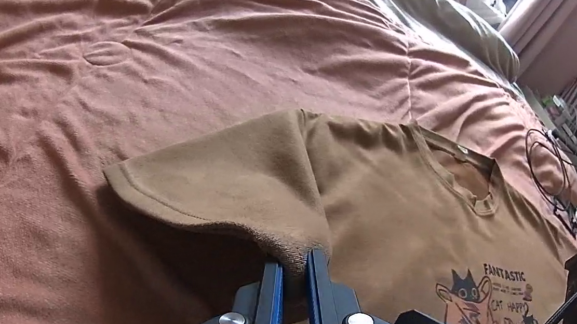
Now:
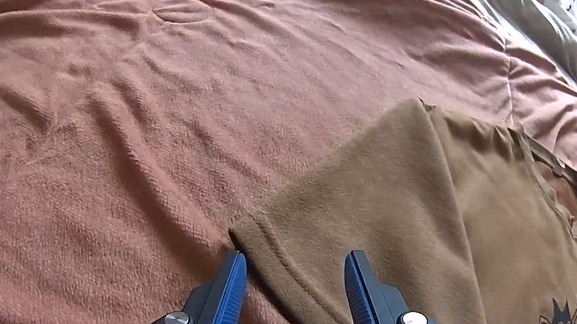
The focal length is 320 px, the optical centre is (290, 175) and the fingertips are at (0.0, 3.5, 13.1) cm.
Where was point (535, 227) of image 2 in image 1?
[429, 209]
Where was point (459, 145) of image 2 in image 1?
[343, 144]
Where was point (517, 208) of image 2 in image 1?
[408, 193]
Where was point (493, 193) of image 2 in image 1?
[380, 182]
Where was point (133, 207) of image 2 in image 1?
[75, 212]
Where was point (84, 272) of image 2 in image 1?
[44, 260]
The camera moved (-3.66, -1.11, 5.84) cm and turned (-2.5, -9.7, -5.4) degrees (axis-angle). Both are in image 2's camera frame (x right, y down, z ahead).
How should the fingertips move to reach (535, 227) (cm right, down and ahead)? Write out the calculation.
Match in image 1: (429, 209)
Lens distortion: too large to triangulate
Depth by eye ≈ 23.8 cm
Right of the camera ≈ 23.5 cm
Down from the camera ≈ 5.0 cm
Offset = (right, down, depth) - fingertips = (23.5, 5.0, 23.8) - (0.0, 3.5, 13.1) = (23.5, 1.5, 10.7) cm
If I closed now, would that point be between the fingertips? no
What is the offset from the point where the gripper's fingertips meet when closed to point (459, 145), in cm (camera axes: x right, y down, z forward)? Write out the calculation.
Match in image 1: (343, 144)
Lens distortion: too large to triangulate
Depth by eye ≈ 24.8 cm
Right of the camera ≈ 14.6 cm
Down from the camera ≈ -2.6 cm
Offset = (right, down, depth) - fingertips = (14.6, -2.6, 24.8) - (0.0, 3.5, 13.1) = (14.6, -6.1, 11.7) cm
If I closed now, would that point be between the fingertips? no
